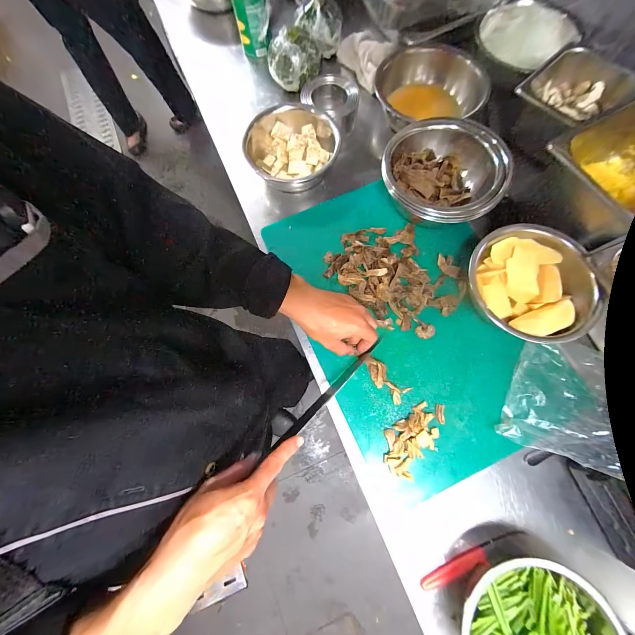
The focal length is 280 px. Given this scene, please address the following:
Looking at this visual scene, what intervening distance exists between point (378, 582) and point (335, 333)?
3.967 ft

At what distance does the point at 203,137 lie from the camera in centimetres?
168.9

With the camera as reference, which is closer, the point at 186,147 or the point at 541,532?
the point at 541,532

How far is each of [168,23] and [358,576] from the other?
6.416ft

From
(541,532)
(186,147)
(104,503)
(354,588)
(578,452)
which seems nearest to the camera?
(104,503)

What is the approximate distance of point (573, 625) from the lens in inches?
12.74

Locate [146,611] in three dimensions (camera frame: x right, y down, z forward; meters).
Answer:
(-0.140, 0.241, 0.226)

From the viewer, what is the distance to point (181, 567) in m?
0.239

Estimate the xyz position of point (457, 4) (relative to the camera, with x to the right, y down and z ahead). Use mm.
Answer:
(285, -638, 563)

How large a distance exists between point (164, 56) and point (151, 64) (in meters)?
0.088

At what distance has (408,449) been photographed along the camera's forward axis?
0.383m

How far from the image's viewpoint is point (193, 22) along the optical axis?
75.1cm

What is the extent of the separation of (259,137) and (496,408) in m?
0.670

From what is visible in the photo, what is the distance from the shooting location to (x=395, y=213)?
0.492 meters

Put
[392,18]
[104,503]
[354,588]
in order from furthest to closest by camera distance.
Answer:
[354,588], [392,18], [104,503]

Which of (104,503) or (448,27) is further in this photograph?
(448,27)

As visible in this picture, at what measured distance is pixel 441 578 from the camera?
364 mm

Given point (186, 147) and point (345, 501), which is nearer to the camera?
point (345, 501)

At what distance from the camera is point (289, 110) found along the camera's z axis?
0.532m

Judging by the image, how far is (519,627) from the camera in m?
0.322

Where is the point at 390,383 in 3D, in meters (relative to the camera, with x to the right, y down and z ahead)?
(0.110, 0.100, 0.418)

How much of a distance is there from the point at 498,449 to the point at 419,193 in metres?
0.411

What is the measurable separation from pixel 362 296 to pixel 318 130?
1.223 ft
